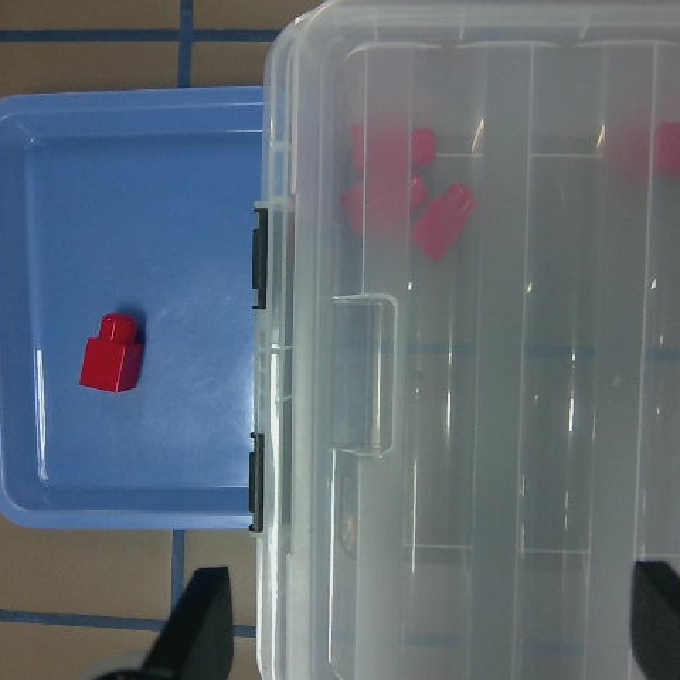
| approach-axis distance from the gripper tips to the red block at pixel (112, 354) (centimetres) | 33.4 |
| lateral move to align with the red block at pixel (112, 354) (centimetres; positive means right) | -21.0 |
